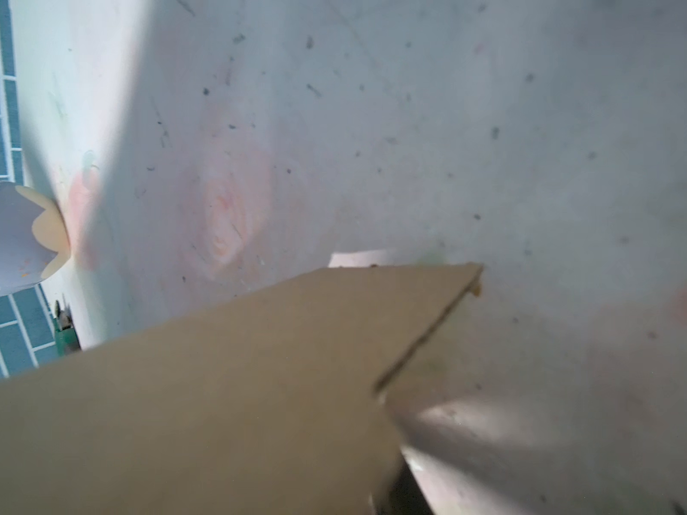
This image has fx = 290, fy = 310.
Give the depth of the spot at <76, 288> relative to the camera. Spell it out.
three hundred sixty-seven millimetres
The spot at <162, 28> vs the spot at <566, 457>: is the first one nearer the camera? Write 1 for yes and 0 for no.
0
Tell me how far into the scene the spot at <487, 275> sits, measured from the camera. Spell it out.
sixty-nine millimetres
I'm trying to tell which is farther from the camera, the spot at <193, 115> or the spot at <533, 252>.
the spot at <193, 115>
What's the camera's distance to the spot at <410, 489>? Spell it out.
sixty-five millimetres
